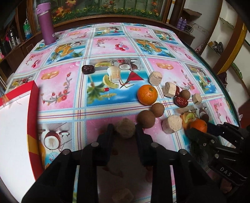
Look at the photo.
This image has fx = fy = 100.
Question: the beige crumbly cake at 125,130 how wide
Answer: About 0.9 inches across.

